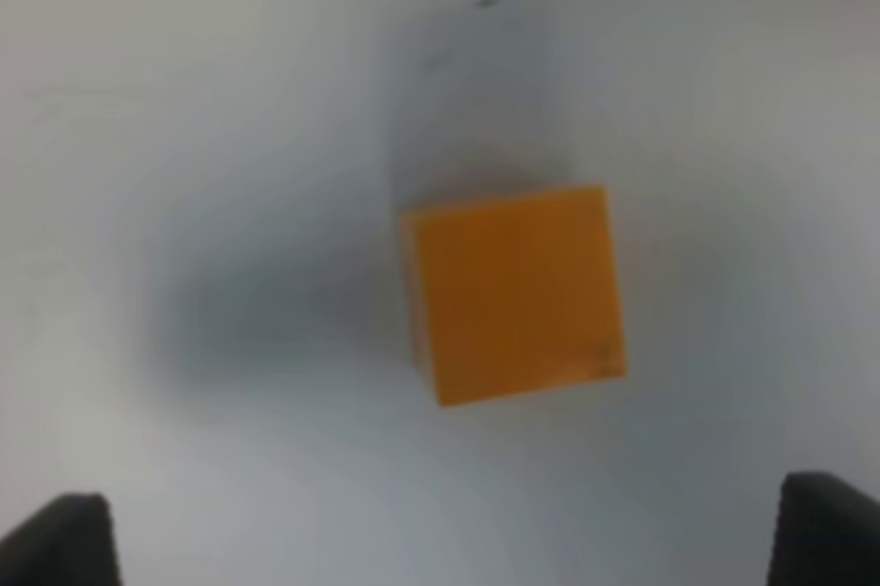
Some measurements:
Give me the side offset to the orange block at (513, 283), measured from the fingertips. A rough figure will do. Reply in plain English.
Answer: The lateral shift required before the jaws line up with the orange block at (513, 283) is 2 cm to the right.
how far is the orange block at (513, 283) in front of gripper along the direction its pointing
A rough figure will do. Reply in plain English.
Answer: Measured along the approach axis, the fingertips are short of the orange block at (513, 283) by 7 cm.
